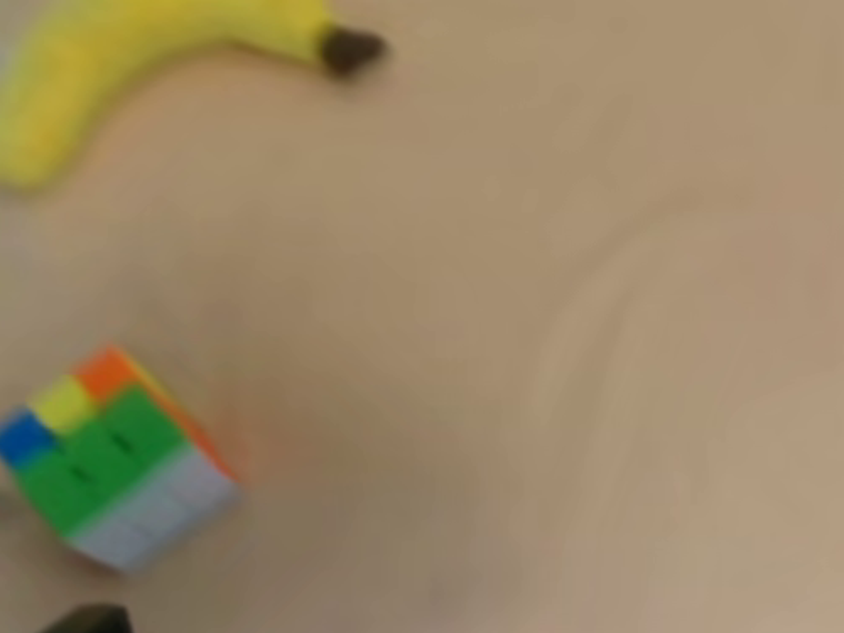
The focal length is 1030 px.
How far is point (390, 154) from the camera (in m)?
0.472
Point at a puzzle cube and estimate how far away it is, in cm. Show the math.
Pixel: (108, 461)
Endpoints: (55, 382), (170, 542)
Apparent size = sqrt((170 - 55)^2 + (542 - 382)^2) = 197 px
Real size: about 7.5 cm
Depth = focal length * real size / apparent size = 1030 * 7.5 / 197 = 39.2 cm
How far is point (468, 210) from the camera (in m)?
0.461
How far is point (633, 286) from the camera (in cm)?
44.6
